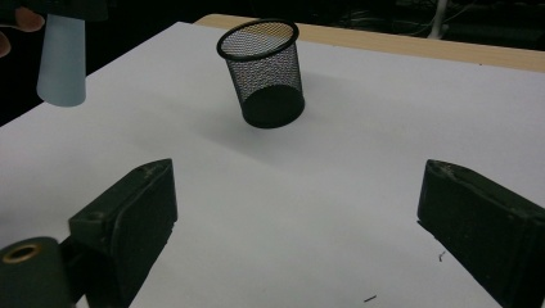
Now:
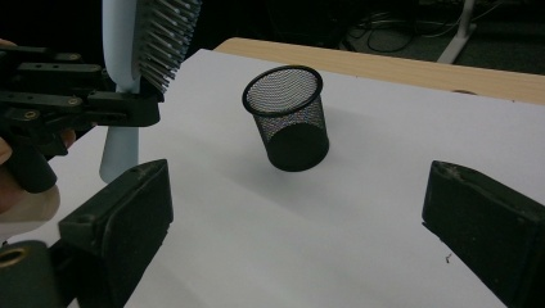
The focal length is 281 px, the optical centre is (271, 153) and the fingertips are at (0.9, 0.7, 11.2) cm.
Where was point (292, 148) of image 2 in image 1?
[267, 106]
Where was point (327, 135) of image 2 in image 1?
[303, 93]
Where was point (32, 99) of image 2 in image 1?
out of view
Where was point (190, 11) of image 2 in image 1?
out of view
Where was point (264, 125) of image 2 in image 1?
[237, 70]
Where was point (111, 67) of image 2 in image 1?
out of view
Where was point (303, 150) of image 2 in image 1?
[279, 108]
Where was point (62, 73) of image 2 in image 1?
out of view
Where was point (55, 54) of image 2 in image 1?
out of view
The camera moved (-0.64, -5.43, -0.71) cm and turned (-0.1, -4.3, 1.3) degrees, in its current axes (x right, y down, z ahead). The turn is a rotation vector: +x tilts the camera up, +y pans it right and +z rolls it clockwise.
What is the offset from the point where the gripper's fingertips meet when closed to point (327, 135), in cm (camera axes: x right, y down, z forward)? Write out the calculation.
Same point in image 1: (303, 93)
Lens distortion: small
Without the rotation = (303, 93) rotated by (0.1, 4.3, -1.3) degrees = (323, 91)
Parallax in y = 91 - 135 = -44 px
Pixels from centre = 91 - 153 = -62 px
Depth = (focal length · move down - pixels from centre · move ahead) / parallax = (281 · (-5.43) - (-62) · (-0.71)) / (-44) = (-1525.83 - 44.02) / (-44) = -1569.85 / (-44) = 35.7 cm
Right of the camera = (x - centre x) · depth / focal length = (327 - 271) · 35.7 / 281 = 7.1 cm
Down from the camera = (y - centre y) · depth / focal length = (135 - 153) · 35.7 / 281 = -2.3 cm
From the fingertips = (right, down, depth) - fingertips = (7.1, -2.3, 35.7) - (0.9, 0.7, 11.2) = (6.2, -3.0, 24.5) cm
Between the fingers? no
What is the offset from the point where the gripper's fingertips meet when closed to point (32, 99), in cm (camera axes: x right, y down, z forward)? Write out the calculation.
Same point in image 1: out of view, so can't triangulate
Depth ≈ 16.2 cm
Right of the camera ≈ -14.0 cm
Down from the camera ≈ -3.2 cm
From the fingertips = (right, down, depth) - fingertips = (-14.0, -3.2, 16.2) - (0.9, 0.7, 11.2) = (-14.9, -3.9, 5.0) cm
Between the fingers? no
